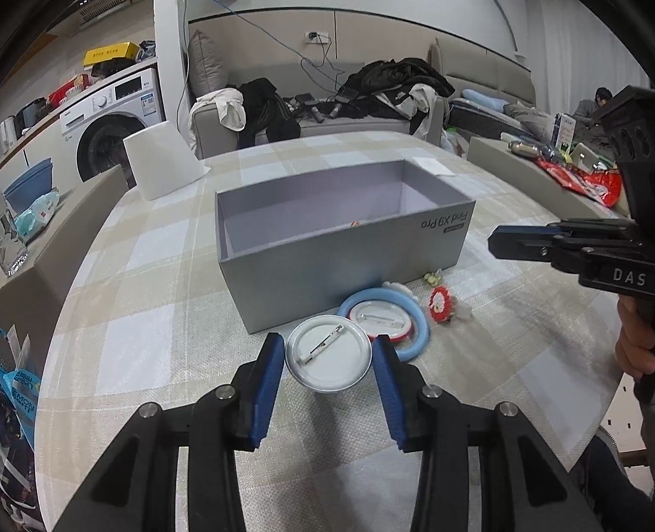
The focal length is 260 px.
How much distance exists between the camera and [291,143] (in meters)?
0.53

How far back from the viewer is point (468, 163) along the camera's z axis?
442 millimetres

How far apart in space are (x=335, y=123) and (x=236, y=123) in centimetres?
46.8

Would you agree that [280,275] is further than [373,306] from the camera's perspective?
No

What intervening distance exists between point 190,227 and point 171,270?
0.257ft

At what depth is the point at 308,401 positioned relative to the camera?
0.13m

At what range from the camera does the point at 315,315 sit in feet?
0.59

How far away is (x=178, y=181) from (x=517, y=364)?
499mm

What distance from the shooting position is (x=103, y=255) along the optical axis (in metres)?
0.26

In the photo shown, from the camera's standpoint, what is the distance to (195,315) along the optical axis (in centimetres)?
18.2

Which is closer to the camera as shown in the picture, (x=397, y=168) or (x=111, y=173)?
(x=397, y=168)

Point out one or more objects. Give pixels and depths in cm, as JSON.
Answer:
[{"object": "white badge", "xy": [329, 357], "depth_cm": 12.3}, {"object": "box", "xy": [326, 260], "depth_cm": 15.4}]

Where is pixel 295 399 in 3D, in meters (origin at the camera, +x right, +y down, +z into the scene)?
(-0.018, 0.075, 0.134)

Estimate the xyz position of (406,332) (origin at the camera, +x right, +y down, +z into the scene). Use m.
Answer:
(0.049, 0.041, 0.156)

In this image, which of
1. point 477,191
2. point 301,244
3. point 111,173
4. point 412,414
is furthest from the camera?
point 111,173

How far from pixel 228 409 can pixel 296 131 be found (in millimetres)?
1229

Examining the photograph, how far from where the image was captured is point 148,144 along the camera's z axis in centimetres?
31.6

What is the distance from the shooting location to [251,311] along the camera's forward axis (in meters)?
0.16
